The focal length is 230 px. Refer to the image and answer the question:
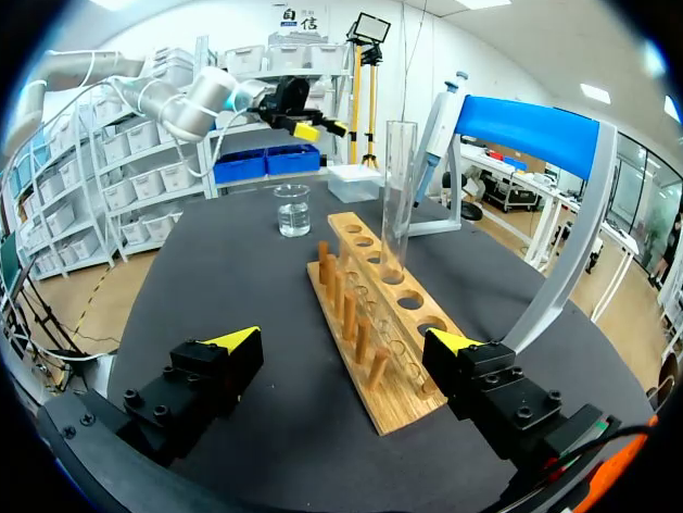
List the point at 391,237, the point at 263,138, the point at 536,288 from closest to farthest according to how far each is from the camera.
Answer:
the point at 391,237, the point at 536,288, the point at 263,138

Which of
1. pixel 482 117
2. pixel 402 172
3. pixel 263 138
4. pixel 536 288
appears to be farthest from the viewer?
pixel 263 138

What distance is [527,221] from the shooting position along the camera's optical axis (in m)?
2.393

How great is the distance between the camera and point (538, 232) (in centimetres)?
124.9

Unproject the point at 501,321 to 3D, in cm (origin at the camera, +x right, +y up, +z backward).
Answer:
(21.0, -8.7, -24.0)

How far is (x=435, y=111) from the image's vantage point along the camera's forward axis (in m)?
0.291

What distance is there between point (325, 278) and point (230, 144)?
2205 mm

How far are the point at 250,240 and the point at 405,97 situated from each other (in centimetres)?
256.8

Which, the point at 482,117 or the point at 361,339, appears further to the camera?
the point at 482,117

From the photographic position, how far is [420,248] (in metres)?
0.387

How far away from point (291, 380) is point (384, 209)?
17.6 cm

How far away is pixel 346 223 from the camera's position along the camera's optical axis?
273 mm

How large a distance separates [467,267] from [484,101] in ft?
0.858

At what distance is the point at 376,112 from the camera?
2087 mm

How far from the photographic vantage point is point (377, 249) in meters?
0.227

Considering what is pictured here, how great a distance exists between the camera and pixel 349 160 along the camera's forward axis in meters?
1.737

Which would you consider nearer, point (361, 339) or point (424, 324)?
point (361, 339)

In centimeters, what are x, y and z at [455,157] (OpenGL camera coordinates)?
(20.6, 17.8, -34.9)

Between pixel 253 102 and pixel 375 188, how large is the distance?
36.2cm

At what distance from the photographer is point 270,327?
24.7 cm

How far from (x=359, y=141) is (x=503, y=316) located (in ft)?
7.656

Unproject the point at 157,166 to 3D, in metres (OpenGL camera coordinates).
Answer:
(-1.831, 0.872, -1.600)

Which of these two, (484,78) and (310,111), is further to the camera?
(484,78)
